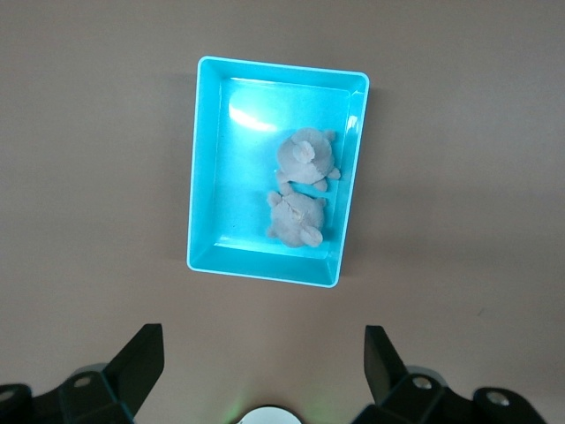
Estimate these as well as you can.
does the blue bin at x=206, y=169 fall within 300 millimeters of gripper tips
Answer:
No
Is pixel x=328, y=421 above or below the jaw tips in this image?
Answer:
Below
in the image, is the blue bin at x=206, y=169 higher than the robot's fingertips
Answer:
Yes
